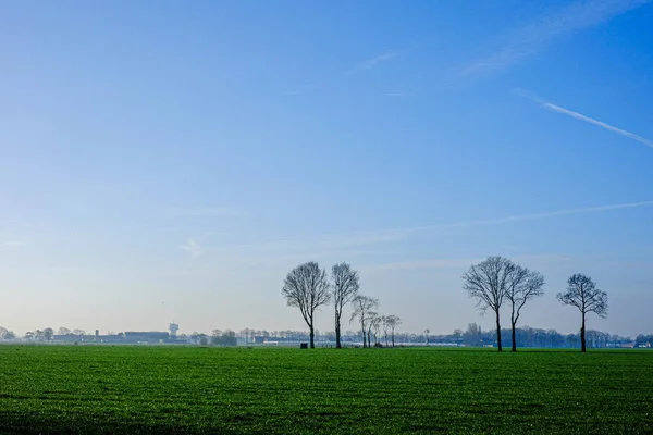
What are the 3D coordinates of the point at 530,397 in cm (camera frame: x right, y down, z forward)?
(930, 821, 2992)

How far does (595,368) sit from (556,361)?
1180 centimetres

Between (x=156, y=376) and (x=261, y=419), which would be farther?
(x=156, y=376)

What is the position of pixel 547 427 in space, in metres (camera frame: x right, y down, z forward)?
(7.28, 6.92, 21.58)

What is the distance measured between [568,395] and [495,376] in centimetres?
1080

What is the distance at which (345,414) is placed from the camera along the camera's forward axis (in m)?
23.9

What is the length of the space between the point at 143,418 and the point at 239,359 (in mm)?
40952

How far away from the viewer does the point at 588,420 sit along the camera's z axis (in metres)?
23.1

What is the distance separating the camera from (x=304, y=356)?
75062mm

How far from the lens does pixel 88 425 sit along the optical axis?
2053 cm

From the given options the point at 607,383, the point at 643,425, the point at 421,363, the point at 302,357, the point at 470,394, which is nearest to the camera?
the point at 643,425

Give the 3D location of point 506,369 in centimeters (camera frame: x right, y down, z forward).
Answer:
(1375, 1159, 5012)

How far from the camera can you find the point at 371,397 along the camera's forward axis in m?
29.2

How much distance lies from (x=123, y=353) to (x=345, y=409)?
55.4 m

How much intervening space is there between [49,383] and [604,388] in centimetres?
2873

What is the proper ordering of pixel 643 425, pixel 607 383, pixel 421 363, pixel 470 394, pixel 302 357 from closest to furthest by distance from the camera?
pixel 643 425 < pixel 470 394 < pixel 607 383 < pixel 421 363 < pixel 302 357

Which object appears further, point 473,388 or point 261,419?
point 473,388

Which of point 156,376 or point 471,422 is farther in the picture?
point 156,376

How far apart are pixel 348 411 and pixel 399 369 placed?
24034mm

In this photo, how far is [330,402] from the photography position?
27.1 metres

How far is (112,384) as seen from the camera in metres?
33.6

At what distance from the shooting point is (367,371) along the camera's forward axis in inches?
1797

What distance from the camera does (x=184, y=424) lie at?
21094mm
